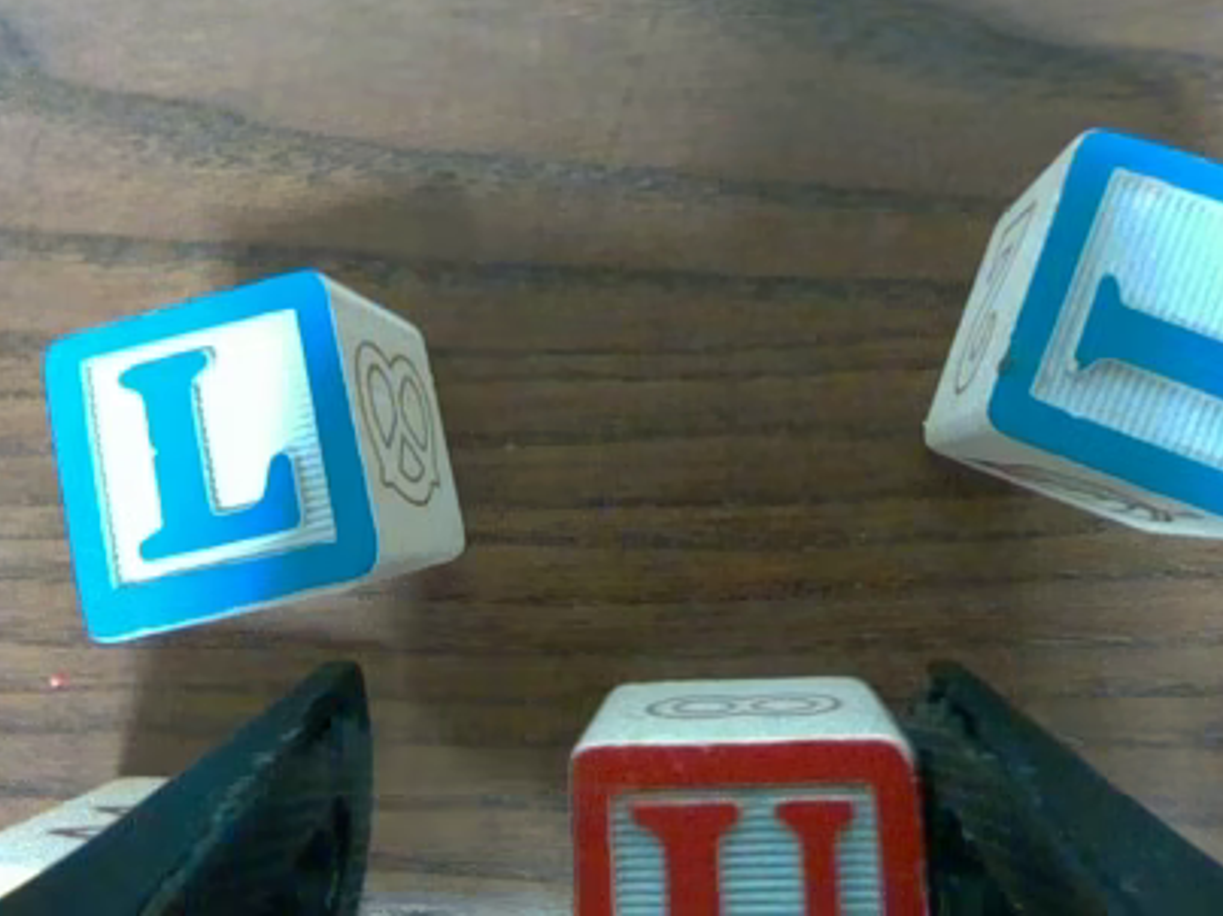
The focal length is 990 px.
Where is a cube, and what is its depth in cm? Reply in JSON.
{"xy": [738, 777], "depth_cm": 8.3}
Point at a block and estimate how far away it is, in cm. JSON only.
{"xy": [253, 471], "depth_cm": 9.2}
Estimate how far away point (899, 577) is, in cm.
11.4
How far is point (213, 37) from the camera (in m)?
0.133
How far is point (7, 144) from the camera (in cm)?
13.4
